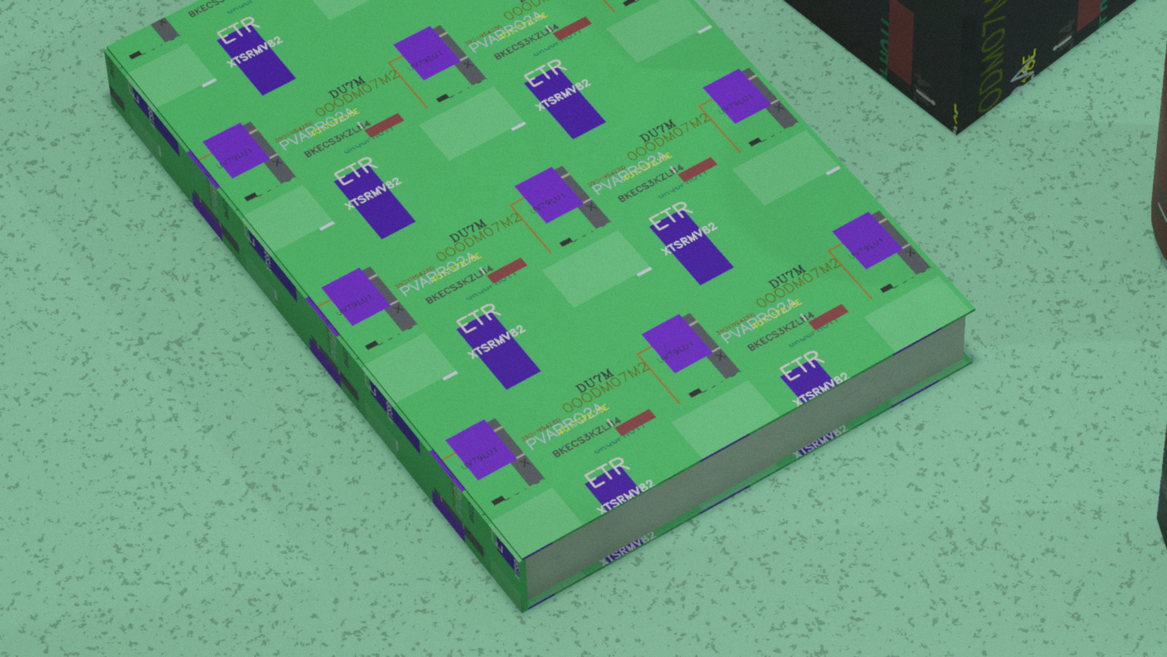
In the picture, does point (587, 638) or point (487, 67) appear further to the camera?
point (487, 67)

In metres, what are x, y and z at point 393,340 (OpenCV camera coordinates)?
(-0.050, 0.003, 1.385)

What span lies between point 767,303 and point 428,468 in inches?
3.94

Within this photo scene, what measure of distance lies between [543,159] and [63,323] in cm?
13.6

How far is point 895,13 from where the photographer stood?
4.728 feet

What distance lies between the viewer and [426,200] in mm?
1414

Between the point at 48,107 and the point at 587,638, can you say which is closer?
the point at 587,638

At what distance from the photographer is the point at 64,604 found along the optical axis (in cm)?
136.5

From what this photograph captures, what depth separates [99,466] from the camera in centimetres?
139.2

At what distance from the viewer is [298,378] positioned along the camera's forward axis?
55.44 inches

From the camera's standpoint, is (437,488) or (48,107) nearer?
(437,488)

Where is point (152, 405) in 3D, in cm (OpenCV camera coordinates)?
(-11.4, 2.0, 140.4)

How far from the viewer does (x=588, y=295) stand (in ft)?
4.570

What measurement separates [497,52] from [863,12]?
10.2 cm

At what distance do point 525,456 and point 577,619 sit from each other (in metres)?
0.044

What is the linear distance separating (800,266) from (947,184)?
67 mm

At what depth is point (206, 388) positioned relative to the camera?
1.407 metres

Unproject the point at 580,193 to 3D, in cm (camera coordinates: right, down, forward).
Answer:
(-0.1, -3.6, 141.4)

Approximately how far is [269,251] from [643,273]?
0.327 ft

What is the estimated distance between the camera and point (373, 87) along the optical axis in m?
1.439

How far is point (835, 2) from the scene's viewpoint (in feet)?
4.800
